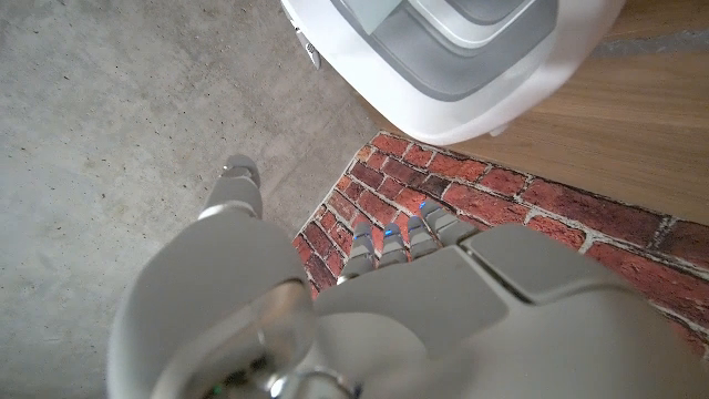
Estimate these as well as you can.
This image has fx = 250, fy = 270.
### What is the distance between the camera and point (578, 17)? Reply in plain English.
3.6 in.

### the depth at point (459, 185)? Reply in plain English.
24.5 in, roughly.

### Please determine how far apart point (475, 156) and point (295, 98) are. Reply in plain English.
Approximately 22.7 in.

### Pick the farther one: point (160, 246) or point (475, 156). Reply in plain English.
Point (160, 246) is deeper.

